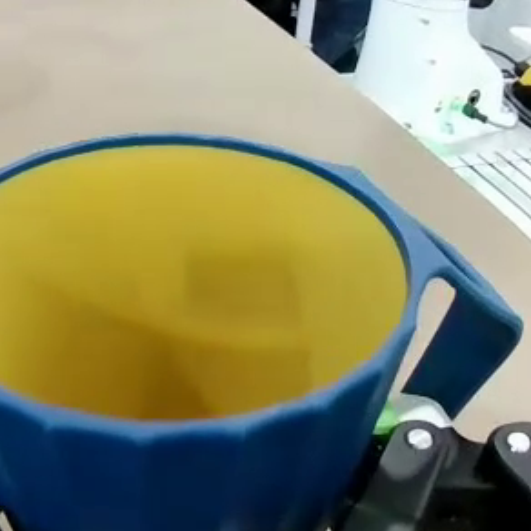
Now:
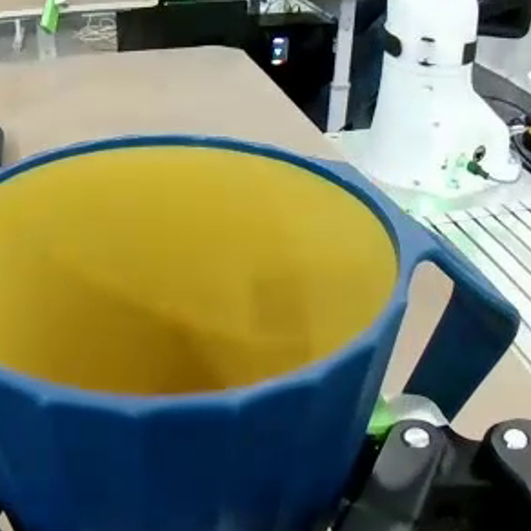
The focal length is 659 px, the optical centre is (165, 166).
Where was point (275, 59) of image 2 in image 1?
hidden
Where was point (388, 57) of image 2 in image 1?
out of view
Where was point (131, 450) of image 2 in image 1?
on the gripper
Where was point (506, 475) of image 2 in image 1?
on the gripper
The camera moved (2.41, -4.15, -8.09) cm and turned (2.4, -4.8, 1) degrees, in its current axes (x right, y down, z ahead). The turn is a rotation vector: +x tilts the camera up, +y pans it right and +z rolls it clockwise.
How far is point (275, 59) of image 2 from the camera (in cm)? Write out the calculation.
In image 1: hidden, so can't triangulate
Estimated depth ≈ 260.1 cm
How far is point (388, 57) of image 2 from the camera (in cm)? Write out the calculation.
In image 1: out of view, so can't triangulate
Estimated depth ≈ 74.3 cm
